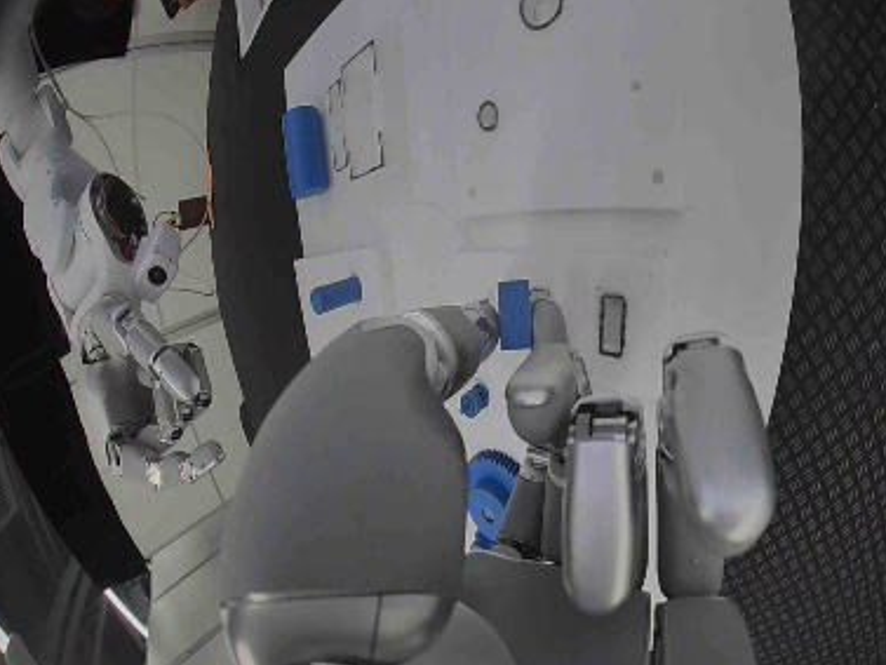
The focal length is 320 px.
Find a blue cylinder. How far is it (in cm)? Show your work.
Location: (304, 153)
Edge pixels: (300, 106), (309, 195)
Size in the image = sqrt((309 - 300)^2 + (195 - 106)^2) = 89 px
True size: about 6.5 cm
Depth = focal length * true size / size in the image = 320 * 6.5 / 89 = 23.4 cm
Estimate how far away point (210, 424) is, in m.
1.318
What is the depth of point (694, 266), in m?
0.117
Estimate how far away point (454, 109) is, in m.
0.155
